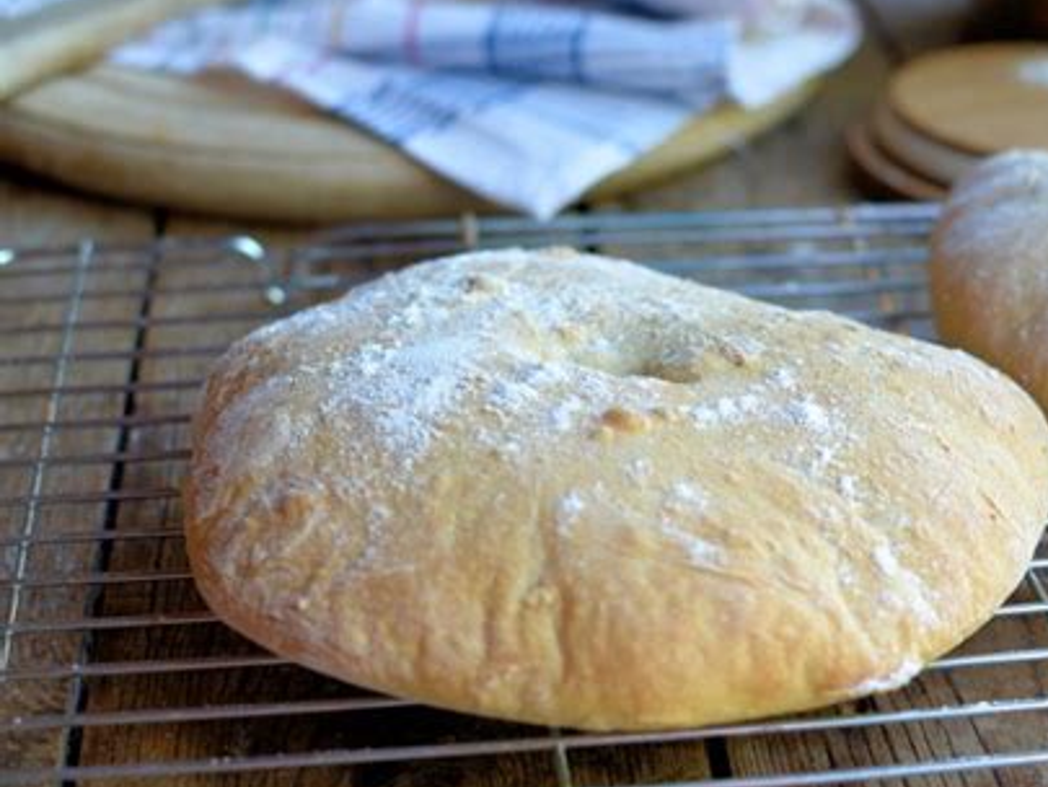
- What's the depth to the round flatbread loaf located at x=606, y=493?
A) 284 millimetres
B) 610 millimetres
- B) 610 millimetres
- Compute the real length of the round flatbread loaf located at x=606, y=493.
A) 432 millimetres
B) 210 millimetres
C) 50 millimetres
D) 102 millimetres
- B) 210 millimetres
